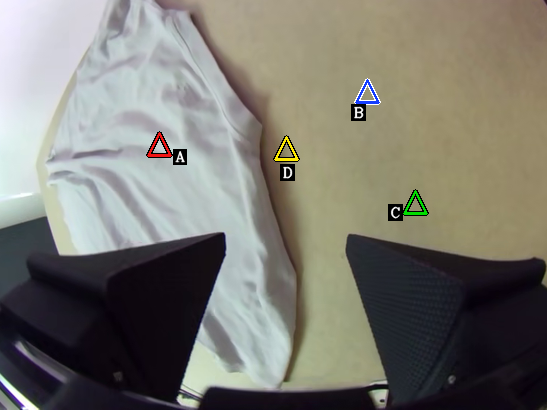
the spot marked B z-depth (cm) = 18.2
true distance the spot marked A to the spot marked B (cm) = 24.3
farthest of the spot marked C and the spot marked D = spot marked D
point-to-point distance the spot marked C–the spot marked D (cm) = 11.9
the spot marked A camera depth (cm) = 29.3
